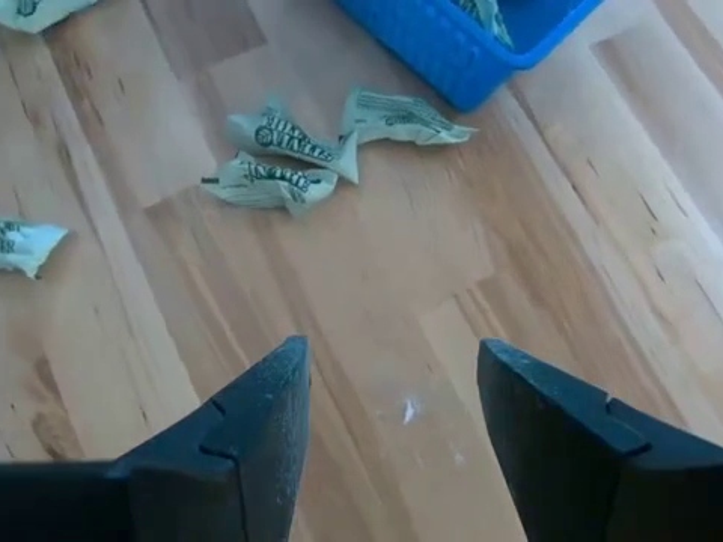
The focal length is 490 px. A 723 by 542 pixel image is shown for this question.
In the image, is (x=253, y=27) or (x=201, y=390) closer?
(x=201, y=390)

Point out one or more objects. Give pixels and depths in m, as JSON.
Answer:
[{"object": "basket", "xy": [469, 36], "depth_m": 0.180}]

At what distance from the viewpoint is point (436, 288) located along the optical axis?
0.197 m

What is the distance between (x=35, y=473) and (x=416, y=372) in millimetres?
162

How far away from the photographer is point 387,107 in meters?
0.206

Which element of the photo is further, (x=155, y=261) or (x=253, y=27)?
(x=253, y=27)

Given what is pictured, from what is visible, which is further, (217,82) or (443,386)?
(217,82)

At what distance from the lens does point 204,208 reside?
197 millimetres

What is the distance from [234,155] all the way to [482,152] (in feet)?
0.348

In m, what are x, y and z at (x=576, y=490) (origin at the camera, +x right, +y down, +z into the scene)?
(0.030, 0.031, 0.069)

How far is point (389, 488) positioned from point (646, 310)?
126 millimetres

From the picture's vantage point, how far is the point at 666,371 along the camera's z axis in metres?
0.195

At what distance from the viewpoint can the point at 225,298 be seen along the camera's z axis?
189 millimetres

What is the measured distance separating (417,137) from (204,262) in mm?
102

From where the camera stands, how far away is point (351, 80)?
0.708 ft

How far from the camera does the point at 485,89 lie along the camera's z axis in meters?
0.194

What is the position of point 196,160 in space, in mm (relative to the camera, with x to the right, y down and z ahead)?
(-69, -46, 202)

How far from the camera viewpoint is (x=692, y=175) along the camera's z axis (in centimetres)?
21.7
